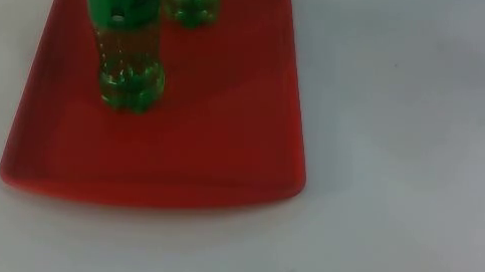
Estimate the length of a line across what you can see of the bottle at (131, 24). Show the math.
Physical span ≈ 5.4 cm
Endpoints: (93, 26), (158, 24)
Apparent span = √((158 − 93)² + (26 − 24)²) = 65 px
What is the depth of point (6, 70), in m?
0.618
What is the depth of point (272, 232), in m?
0.485
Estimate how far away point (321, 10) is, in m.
0.678
